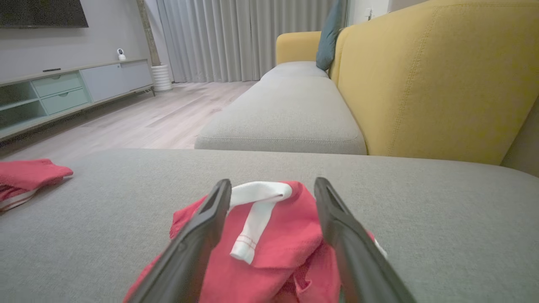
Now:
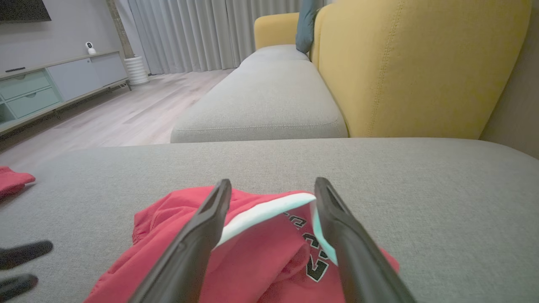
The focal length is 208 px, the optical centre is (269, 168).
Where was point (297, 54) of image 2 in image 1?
[317, 71]
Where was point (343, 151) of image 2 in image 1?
[365, 168]
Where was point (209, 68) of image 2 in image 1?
[229, 79]
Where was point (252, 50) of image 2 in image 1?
[273, 65]
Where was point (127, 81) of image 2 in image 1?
[152, 87]
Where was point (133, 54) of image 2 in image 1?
[159, 63]
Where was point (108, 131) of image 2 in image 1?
[131, 133]
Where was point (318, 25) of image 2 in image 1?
[340, 45]
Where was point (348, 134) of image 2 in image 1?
[368, 152]
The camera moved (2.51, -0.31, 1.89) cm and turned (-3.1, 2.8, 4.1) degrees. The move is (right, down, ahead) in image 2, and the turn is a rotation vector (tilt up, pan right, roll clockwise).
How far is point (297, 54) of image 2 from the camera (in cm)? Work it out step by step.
Match in image 1: (317, 71)
Lens distortion: small
Corrected for the turn = (317, 71) rotated by (3.1, -2.8, -4.1) degrees = (300, 55)
Shift in x = 300 − 297 = 3 px, too small to triangulate
Depth by eye ≈ 168.9 cm
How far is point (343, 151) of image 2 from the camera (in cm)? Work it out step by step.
Match in image 1: (365, 168)
Lens distortion: small
Corrected for the turn = (365, 168) rotated by (3.1, -2.8, -4.1) degrees = (353, 150)
Shift in x = 353 − 343 = 10 px
Pixels from centre = 353 − 269 = 84 px
Depth = (focal length × move right − pixels from centre × move ahead) ÷ shift = (208 × 2.51 − 84 × 1.89) ÷ 10 = (522.08 − 158.76) ÷ 10 = 363.32 ÷ 10 = 36.3 cm
